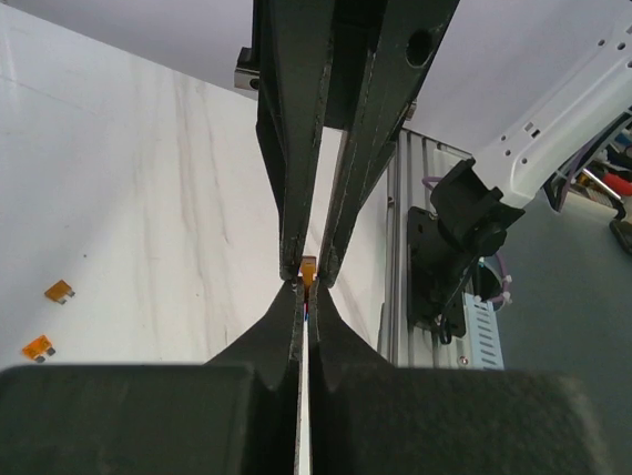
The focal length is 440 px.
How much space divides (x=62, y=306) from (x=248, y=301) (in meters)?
0.17

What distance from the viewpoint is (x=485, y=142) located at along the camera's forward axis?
76.7 cm

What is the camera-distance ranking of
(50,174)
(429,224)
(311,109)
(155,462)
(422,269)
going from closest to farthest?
(155,462)
(311,109)
(50,174)
(422,269)
(429,224)

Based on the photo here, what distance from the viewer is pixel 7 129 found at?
48.2 cm

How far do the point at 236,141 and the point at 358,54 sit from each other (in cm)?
49.4

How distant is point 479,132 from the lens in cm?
75.4

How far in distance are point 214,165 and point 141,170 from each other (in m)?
0.09

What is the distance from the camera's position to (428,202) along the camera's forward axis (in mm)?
656

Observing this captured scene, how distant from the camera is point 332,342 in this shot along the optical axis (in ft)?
0.30

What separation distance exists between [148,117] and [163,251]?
0.23 metres

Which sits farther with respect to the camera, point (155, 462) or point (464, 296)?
point (464, 296)

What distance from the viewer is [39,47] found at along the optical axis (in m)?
0.60

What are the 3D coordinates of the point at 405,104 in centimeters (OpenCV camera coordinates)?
(2.7, -4.0, 13.3)

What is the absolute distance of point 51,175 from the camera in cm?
46.1

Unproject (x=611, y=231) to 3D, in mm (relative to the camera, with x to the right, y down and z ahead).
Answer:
(536, -11, 792)

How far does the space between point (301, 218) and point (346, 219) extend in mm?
15

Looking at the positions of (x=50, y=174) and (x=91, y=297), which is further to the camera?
(x=50, y=174)

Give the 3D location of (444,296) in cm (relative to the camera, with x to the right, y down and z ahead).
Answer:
(15.0, 6.9, 51.1)

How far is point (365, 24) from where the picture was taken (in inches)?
5.04

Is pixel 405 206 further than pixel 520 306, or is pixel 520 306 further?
pixel 405 206

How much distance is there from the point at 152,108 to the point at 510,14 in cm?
51.9

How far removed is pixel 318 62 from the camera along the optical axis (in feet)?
0.39

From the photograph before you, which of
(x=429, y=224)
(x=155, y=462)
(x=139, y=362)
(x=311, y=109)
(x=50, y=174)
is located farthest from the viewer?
(x=429, y=224)
